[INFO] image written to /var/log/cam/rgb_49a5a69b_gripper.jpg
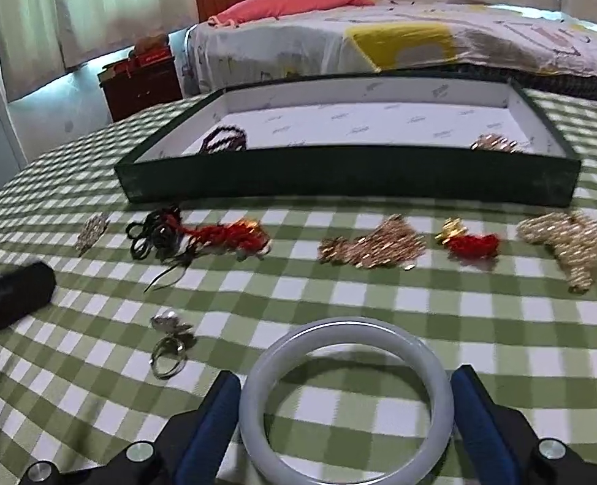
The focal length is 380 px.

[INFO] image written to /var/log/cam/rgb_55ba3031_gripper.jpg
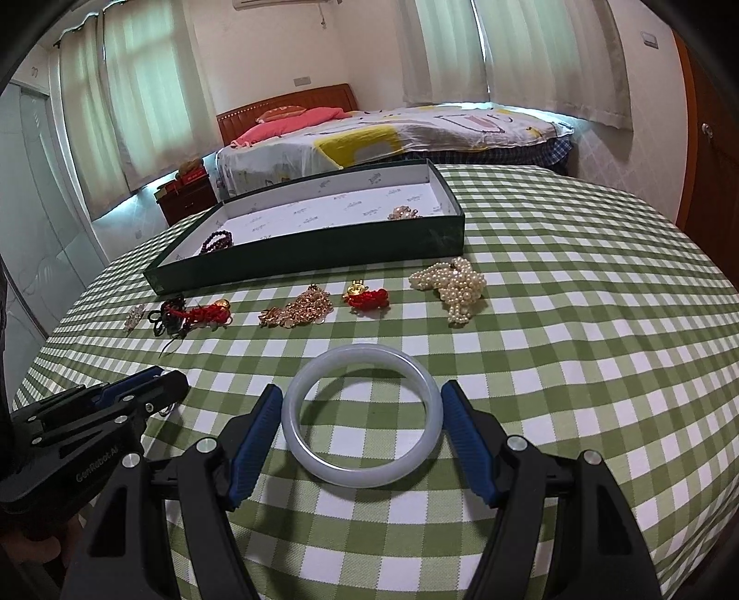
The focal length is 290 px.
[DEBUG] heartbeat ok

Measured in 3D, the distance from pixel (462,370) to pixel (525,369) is 3.5 centimetres.
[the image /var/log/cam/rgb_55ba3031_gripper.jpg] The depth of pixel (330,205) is 34.9 centimetres.
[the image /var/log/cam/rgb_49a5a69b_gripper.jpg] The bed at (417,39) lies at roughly 57.6 centimetres from the camera.
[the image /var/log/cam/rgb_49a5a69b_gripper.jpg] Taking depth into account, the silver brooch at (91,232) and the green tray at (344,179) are 19.5 centimetres apart.
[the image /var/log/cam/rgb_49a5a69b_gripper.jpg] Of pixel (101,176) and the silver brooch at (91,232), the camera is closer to the silver brooch at (91,232).
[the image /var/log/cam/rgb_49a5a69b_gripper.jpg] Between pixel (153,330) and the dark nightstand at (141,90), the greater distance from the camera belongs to the dark nightstand at (141,90).
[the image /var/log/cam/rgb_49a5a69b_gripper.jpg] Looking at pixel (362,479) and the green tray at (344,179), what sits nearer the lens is pixel (362,479).
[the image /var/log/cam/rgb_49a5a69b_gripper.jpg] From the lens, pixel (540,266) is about 15.9 centimetres away.
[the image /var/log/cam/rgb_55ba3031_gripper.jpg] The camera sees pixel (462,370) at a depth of 13.4 centimetres.
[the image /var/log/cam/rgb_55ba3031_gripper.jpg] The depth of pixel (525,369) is 12.5 centimetres.
